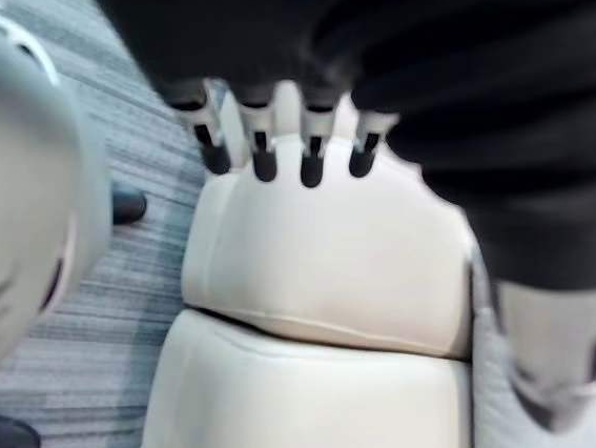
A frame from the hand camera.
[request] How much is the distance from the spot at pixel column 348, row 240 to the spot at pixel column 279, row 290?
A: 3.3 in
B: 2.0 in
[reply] A
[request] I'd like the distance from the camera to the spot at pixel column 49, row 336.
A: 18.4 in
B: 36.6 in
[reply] A
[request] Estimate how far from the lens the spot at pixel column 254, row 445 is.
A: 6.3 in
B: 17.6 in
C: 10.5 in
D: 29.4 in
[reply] C
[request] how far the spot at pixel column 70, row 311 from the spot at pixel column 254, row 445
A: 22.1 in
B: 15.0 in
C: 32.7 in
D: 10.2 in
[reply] B
